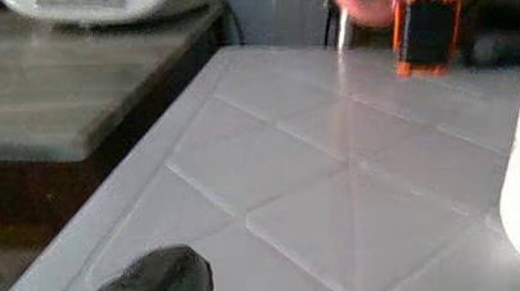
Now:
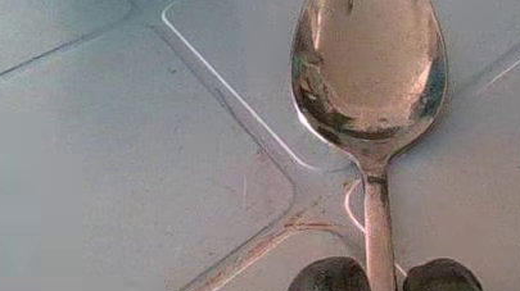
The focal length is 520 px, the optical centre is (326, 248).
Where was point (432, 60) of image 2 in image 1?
out of view
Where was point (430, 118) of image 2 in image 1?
out of view
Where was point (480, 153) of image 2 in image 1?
out of view
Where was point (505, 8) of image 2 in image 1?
out of view
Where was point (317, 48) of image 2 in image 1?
out of view
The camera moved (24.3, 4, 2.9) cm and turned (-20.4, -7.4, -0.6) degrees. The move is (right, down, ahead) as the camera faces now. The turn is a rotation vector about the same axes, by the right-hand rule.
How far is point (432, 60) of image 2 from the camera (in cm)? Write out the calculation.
Same point in image 1: out of view, so can't triangulate
Depth ≈ 14.2 cm
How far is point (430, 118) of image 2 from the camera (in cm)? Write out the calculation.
Same point in image 1: out of view, so can't triangulate
Depth ≈ 13.3 cm
